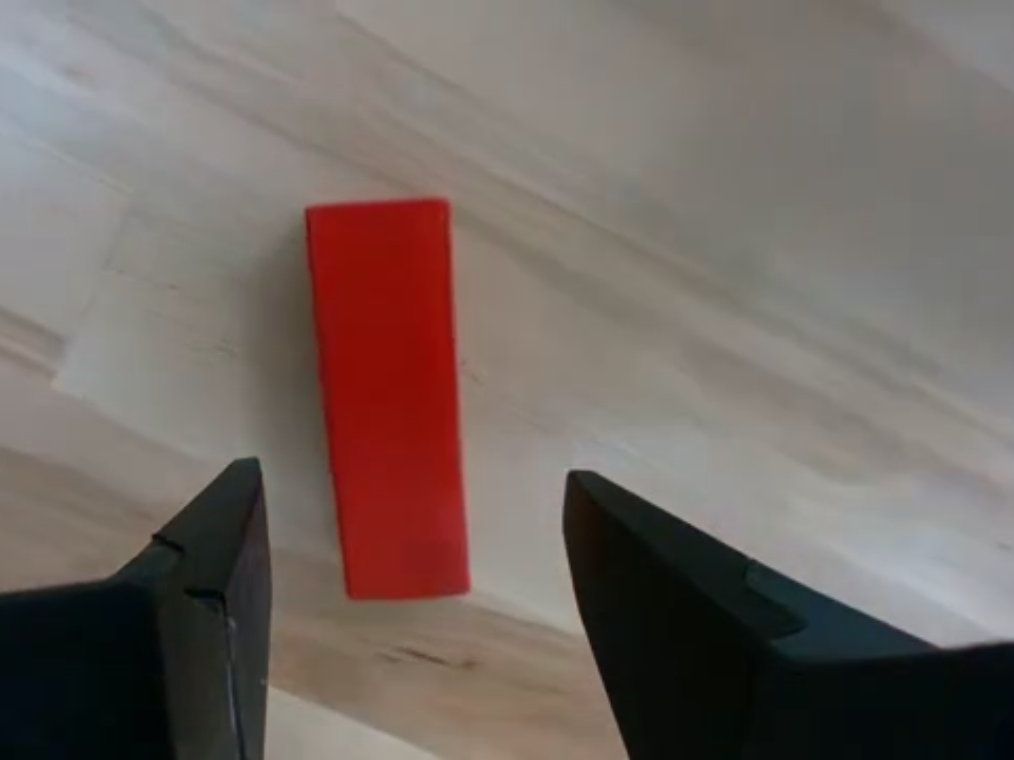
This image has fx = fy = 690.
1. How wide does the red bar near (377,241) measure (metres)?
0.024 metres
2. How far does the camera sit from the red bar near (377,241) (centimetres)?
The camera is 11.3 centimetres from the red bar near (377,241).
